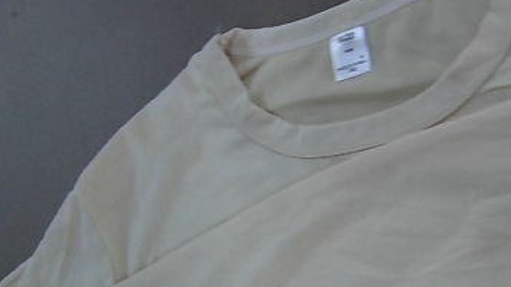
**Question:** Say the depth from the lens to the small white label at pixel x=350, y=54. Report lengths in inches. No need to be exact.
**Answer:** Approximately 14 inches

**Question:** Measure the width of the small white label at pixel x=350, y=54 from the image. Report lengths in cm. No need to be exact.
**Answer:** Approximately 2 centimeters

